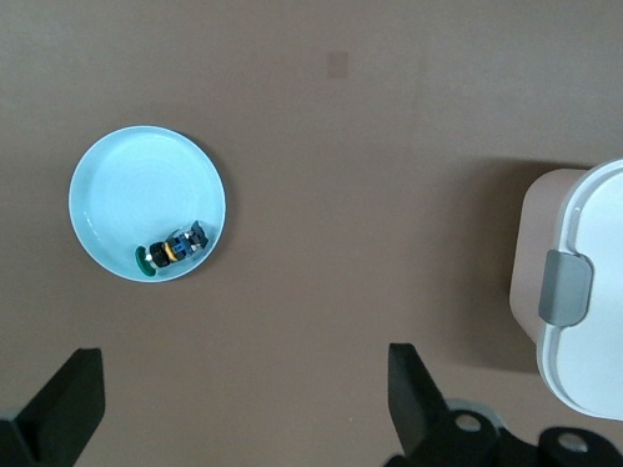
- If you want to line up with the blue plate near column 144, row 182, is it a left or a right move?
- For the blue plate near column 144, row 182, it's left.
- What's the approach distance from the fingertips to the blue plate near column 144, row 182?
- 41.4 cm or so.
